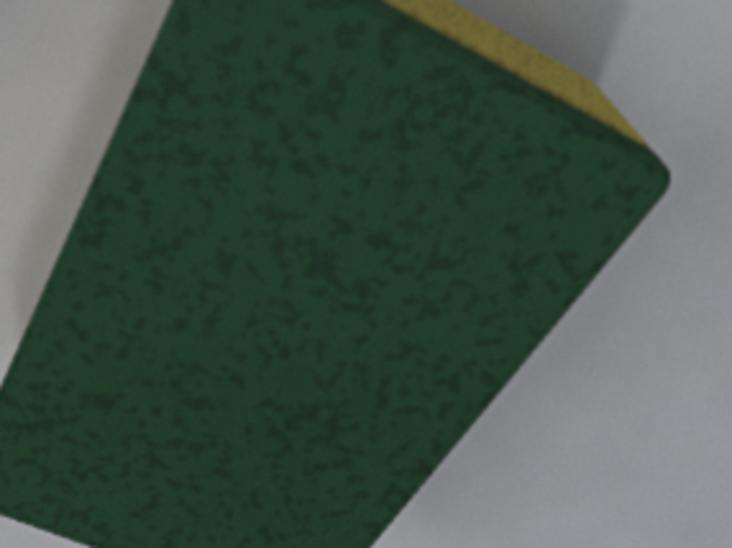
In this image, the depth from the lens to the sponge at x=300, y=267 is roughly 0.105 m.
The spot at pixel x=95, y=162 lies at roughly 0.132 m from the camera.
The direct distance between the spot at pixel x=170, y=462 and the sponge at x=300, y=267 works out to 0.038 m.
